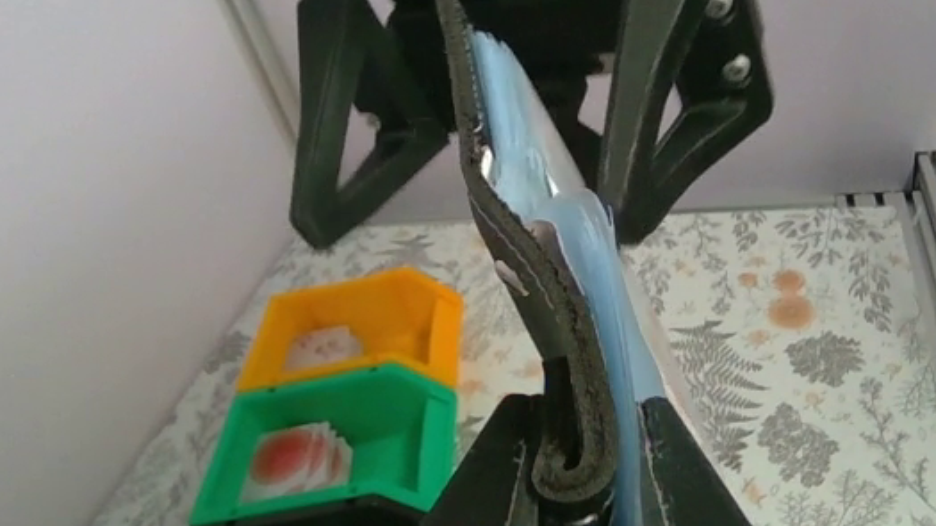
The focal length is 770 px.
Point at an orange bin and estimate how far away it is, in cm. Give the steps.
Location: (400, 307)
Edge pixels: (258, 330), (460, 328)
Apparent span = √((460 − 258)² + (330 − 328)²) = 202 px
True span ≈ 18.7 cm
Distance = focal length × true span ÷ apparent span = 770 × 18.7 ÷ 202 = 71.3 cm
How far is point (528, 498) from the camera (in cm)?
7.2
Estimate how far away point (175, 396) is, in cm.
76.6
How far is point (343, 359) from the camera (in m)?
0.71
